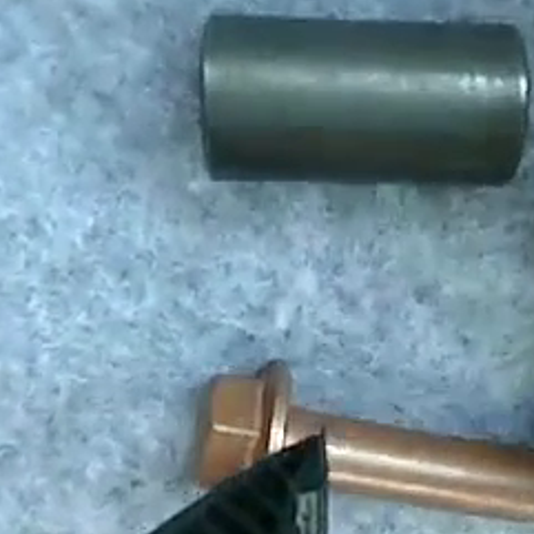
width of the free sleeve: 1.7 centimeters.
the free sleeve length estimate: 3.3 centimeters.
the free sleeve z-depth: 10.2 centimeters.
